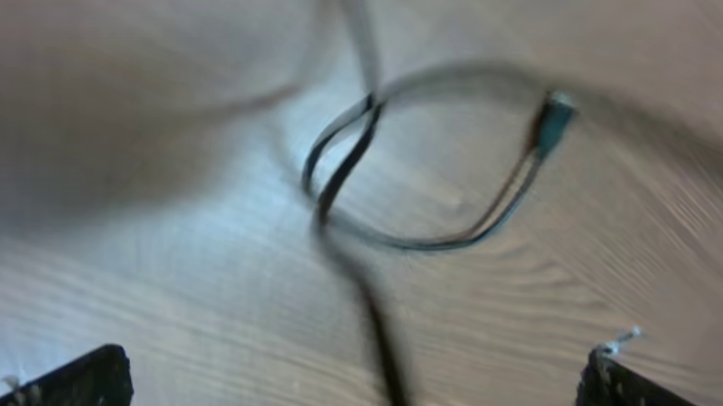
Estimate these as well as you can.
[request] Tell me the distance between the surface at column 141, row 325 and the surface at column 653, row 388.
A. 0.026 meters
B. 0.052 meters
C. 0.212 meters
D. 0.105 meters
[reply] C. 0.212 meters
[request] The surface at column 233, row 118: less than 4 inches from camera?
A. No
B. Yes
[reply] A. No
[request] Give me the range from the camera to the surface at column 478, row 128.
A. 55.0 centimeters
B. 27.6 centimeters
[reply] B. 27.6 centimeters
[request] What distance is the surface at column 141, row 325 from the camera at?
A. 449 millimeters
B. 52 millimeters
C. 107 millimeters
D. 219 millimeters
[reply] D. 219 millimeters
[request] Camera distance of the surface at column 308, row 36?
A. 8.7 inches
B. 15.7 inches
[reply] A. 8.7 inches
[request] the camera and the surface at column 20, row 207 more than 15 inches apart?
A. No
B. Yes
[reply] A. No
